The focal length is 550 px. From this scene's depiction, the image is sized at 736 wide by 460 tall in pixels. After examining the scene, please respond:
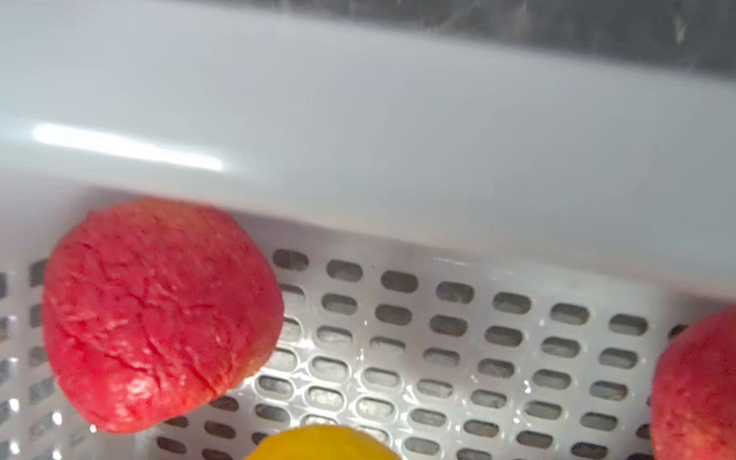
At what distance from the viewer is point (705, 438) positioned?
11.8cm

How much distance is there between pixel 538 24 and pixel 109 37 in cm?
12.2

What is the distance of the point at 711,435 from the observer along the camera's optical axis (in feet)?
0.386

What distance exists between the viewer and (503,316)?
15.8 cm

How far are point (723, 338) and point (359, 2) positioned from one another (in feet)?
0.365

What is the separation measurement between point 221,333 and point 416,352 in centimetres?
6.7

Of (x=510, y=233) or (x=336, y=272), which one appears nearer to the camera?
(x=510, y=233)

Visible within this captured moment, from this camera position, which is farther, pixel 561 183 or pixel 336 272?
pixel 336 272

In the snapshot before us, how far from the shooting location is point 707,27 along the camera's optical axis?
0.145 m

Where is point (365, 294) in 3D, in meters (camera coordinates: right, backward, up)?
(-0.001, -0.158, -0.018)

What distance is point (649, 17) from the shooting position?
0.144 m

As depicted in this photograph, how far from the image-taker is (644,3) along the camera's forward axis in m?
0.144

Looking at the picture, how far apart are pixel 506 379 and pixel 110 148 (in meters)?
0.137

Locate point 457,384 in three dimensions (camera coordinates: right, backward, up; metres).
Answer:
(0.025, -0.163, -0.043)

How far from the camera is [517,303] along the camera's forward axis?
0.523ft

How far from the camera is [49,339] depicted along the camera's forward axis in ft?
0.371

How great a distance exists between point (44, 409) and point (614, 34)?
17.3cm

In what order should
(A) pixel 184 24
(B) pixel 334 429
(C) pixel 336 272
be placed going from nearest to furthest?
(A) pixel 184 24 → (B) pixel 334 429 → (C) pixel 336 272

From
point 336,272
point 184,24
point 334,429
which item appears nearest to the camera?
point 184,24

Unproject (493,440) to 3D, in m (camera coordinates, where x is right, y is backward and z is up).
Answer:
(0.037, -0.167, -0.059)

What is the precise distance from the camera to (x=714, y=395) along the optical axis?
118 millimetres

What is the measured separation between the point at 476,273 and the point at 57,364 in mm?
107

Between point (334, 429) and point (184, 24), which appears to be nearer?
point (184, 24)
